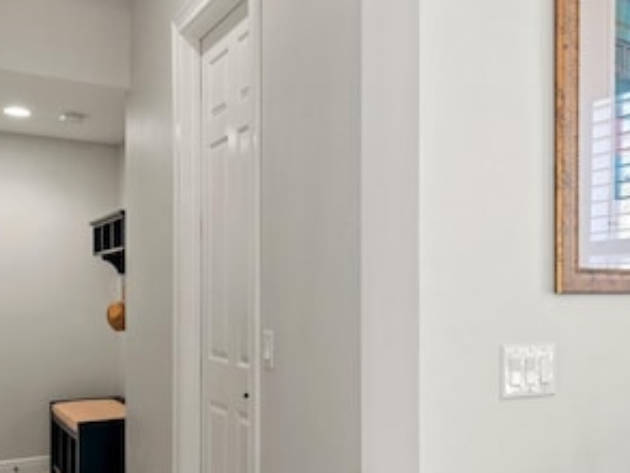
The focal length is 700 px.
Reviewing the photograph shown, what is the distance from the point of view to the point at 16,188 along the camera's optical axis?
5380 mm

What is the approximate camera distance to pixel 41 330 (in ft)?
17.7

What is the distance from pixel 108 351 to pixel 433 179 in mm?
4626

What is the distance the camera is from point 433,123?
1438mm

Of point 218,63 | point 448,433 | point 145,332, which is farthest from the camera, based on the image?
point 145,332

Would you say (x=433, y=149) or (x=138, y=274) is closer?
(x=433, y=149)

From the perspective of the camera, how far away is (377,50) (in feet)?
5.16

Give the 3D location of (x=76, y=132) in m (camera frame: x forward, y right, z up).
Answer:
(5.24, -1.61, 0.70)

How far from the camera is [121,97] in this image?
432cm

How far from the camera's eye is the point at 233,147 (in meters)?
2.92

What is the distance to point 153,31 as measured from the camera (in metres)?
3.78

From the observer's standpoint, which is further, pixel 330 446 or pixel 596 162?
pixel 330 446

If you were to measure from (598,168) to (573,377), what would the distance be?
0.50 m

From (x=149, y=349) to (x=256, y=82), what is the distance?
1741 mm

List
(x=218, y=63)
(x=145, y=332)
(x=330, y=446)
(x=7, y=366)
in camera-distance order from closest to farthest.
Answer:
(x=330, y=446)
(x=218, y=63)
(x=145, y=332)
(x=7, y=366)

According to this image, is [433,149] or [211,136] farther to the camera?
[211,136]

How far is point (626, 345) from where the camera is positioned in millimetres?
1628

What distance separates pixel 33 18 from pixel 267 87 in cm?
214

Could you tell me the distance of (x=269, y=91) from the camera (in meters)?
2.41

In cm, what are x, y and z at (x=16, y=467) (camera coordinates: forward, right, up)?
(521, -209, -166)

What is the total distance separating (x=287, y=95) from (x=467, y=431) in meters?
1.28

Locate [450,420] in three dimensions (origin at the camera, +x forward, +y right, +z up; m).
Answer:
(1.39, 0.28, -0.38)

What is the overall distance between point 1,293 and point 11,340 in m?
0.34
